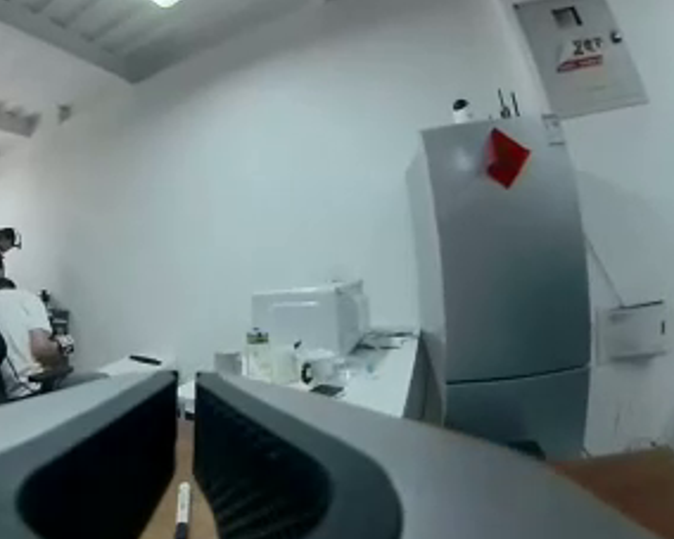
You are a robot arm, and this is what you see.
1. Say the depth of the surface at (271, 86). No need to be exact. Write numbers in words.
Two hundred nine centimetres
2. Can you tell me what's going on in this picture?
A gripper's two jaws point into a white-walled room with a refrigerator, a table holding a white appliance and various small items, and people at the left edge.
3. Camera-to-surface at (447, 10) range? No need to be exact. Write numbers in words.
One hundred eighty-one centimetres
4. Estimate the camera's range to the surface at (314, 238). No need to be exact. Write numbers in words.
Two hundred three centimetres
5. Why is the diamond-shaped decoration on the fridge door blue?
It isn't blue; the diamond-shaped decoration is red.
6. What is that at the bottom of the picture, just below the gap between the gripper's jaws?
A white and black marker
7. What's the distance from my viewpoint to the marker at (183, 514)? No need to be exact. Write numbers in words.
Forty-six centimetres
